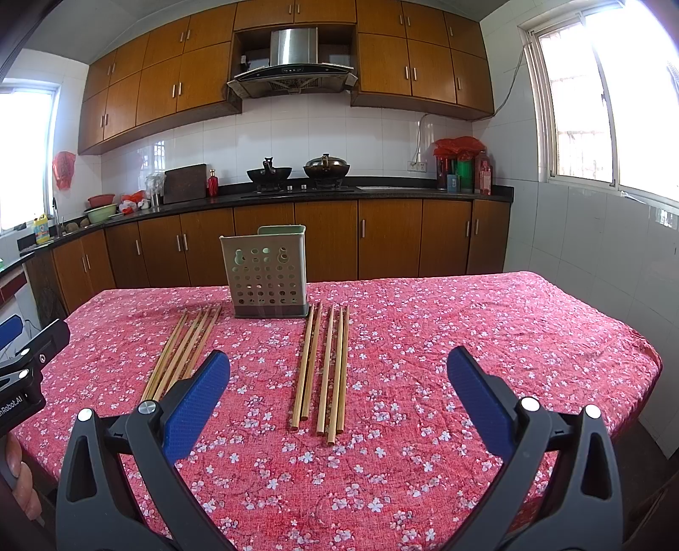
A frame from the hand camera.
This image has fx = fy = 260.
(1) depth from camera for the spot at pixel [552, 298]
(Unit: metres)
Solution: about 0.46 m
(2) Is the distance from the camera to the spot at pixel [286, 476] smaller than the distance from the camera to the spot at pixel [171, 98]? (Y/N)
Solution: Y
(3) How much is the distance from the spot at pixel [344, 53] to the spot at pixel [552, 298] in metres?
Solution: about 2.24 m
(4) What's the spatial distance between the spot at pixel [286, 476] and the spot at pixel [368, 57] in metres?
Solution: about 2.05 m
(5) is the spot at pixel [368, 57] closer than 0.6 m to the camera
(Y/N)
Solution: N
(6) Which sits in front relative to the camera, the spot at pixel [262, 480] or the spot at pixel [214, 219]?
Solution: the spot at pixel [262, 480]
